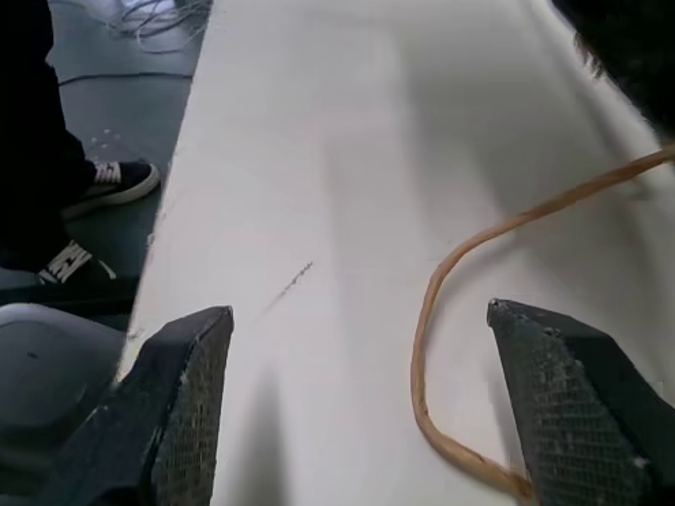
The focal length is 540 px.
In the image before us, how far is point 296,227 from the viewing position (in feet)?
0.562

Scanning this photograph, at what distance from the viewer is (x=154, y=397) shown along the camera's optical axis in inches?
2.62

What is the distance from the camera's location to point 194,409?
0.245 ft

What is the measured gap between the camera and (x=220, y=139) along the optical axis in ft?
0.646

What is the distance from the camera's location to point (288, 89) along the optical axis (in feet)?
0.712

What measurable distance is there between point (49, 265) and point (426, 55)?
1.067 metres

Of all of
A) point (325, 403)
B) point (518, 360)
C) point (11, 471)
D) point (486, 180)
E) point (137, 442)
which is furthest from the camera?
point (11, 471)

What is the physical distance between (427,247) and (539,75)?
0.101m

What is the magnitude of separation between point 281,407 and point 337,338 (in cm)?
2.4

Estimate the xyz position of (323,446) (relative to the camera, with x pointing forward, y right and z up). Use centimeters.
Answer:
(12.4, -0.3, -4.5)

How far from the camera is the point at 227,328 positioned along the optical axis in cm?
9.9

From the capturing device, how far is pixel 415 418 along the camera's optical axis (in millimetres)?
122

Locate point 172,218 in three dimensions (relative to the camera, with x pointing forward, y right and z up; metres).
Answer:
(0.171, -0.053, 0.011)

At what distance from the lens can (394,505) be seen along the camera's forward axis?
0.115m

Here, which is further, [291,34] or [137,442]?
[291,34]

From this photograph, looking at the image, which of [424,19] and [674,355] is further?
[424,19]

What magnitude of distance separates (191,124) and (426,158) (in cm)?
8.7

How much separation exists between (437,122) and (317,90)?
0.050 meters

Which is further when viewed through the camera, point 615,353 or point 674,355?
point 674,355

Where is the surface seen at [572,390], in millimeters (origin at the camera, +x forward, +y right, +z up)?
(75, 32, -19)

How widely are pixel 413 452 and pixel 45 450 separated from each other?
216 mm

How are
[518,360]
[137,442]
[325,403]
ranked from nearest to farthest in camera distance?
[137,442], [518,360], [325,403]

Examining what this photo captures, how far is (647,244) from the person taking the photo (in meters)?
0.157
